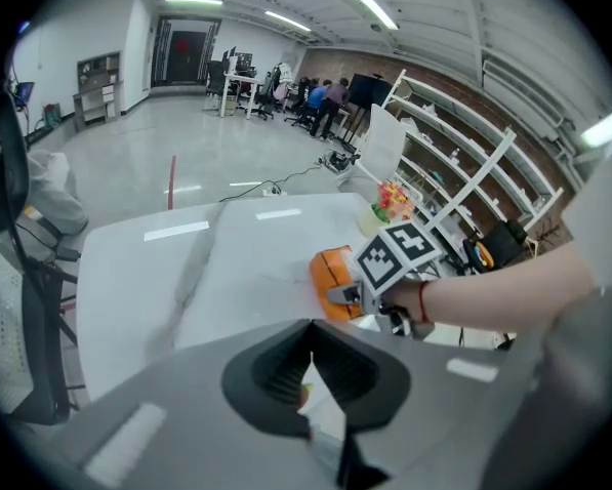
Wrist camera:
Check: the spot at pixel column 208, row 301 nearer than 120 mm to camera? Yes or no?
no

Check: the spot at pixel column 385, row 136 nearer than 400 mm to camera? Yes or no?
no

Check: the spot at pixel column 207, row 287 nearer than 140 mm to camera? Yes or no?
no

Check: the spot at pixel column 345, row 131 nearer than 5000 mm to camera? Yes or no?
yes

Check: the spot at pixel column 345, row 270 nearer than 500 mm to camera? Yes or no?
yes

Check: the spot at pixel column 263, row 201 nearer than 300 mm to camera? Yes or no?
no

